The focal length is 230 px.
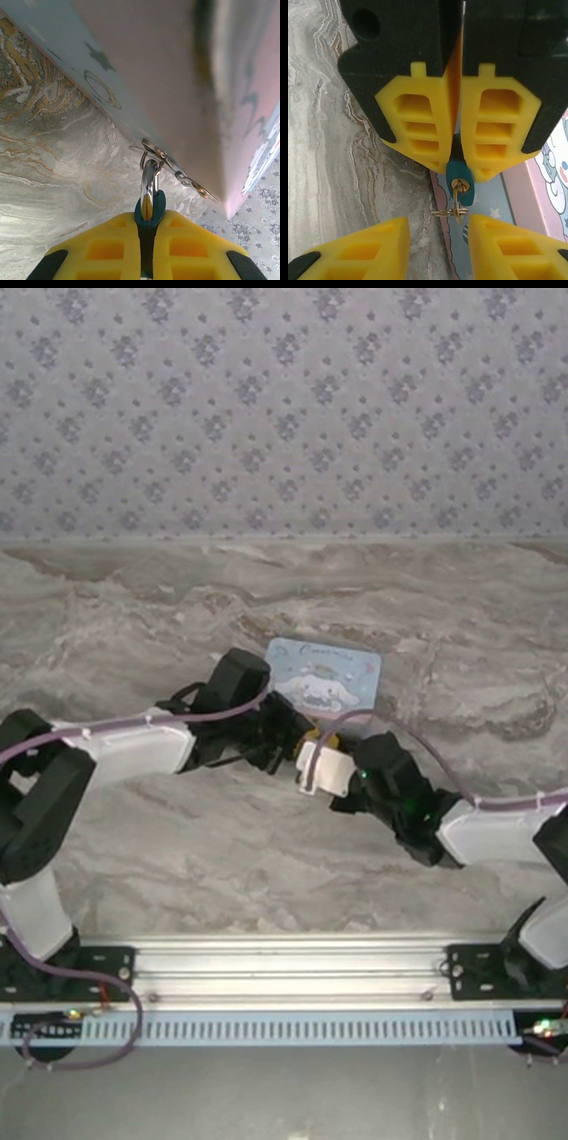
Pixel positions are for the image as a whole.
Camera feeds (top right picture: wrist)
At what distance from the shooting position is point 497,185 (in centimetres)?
12.7

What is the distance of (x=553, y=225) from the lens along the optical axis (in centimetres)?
11.2

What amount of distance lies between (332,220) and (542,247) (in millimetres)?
104

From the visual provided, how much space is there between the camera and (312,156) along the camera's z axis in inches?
5.01

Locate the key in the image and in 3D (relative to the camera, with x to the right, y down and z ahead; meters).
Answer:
(457, 188), at (0.012, 0.020, 0.093)

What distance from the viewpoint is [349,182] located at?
135 mm

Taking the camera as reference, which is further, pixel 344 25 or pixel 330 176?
pixel 344 25

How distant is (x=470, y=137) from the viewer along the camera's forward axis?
0.070m

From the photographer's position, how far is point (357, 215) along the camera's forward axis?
0.132 metres

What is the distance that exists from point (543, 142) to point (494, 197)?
6.8 centimetres

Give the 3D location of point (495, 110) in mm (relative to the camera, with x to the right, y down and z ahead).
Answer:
(18, -8, 60)

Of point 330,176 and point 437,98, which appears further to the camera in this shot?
point 330,176

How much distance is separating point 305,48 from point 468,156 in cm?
12.8

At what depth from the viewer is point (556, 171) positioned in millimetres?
133

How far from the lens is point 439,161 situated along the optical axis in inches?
3.55

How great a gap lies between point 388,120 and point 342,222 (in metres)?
0.083

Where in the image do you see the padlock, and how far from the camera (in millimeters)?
(457,175), 90 millimeters

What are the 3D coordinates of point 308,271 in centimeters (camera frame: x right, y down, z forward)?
(-3.0, 3.3, 5.8)

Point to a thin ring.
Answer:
[449, 213]

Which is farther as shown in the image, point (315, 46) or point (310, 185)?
point (315, 46)
